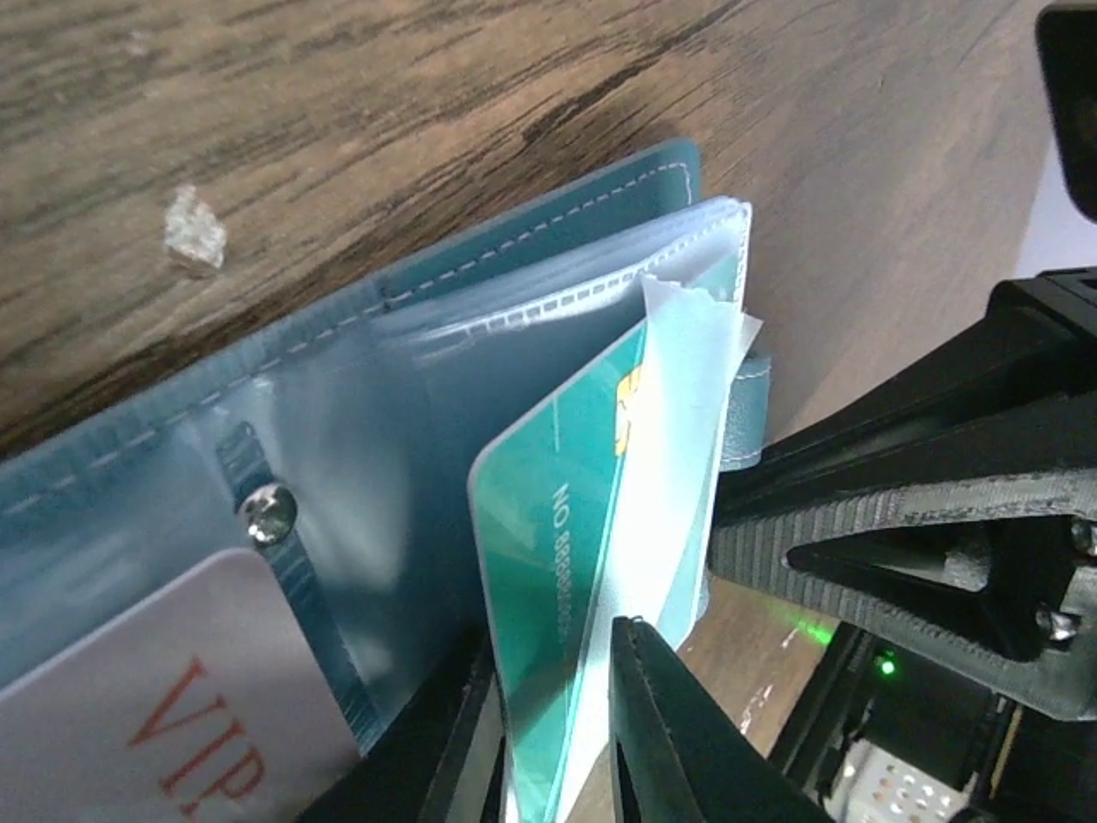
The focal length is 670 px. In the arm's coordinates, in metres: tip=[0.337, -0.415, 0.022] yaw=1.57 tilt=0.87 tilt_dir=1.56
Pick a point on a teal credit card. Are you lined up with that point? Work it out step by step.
Teal credit card: at (549, 549)
Where the gripper would land if it went straight down: (559, 662)
Gap right in the image ~ -0.006 m
Gap up in the image ~ 0.025 m
Image right, in the arm's axes = (cos(yaw), sin(yaw)) = (cos(1.57), sin(1.57)) = (0.001, 1.000)
Image up, in the arm's axes = (-sin(yaw), cos(yaw)) = (-1.000, 0.001)
Move = gap right * image right + gap up * image up = -0.006 * (0.001, 1.000) + 0.025 * (-1.000, 0.001) = (-0.025, -0.006) m
Goal = tip + move = (0.337, -0.415) + (-0.025, -0.006) = (0.312, -0.421) m
Distance to move = sqrt((-0.025)**2 + (-0.006)**2) = 0.026 m
Lined up (within 0.02 m)? 0.026 >= 0.02, so no
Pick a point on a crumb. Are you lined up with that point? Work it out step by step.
Crumb: at (192, 227)
Where the gripper would land if it went straight down: (559, 662)
Gap right in the image ~ -0.031 m
Gap up in the image ~ 0.063 m
Image right, in the arm's axes = (cos(yaw), sin(yaw)) = (cos(1.57), sin(1.57)) = (0.001, 1.000)
Image up, in the arm's axes = (-sin(yaw), cos(yaw)) = (-1.000, 0.001)
Move = gap right * image right + gap up * image up = -0.031 * (0.001, 1.000) + 0.063 * (-1.000, 0.001) = (-0.063, -0.031) m
Goal = tip + move = (0.337, -0.415) + (-0.063, -0.031) = (0.274, -0.446) m
Distance to move = sqrt((-0.063)**2 + (-0.031)**2) = 0.070 m
Lined up (within 0.02 m)? 0.070 >= 0.02, so no
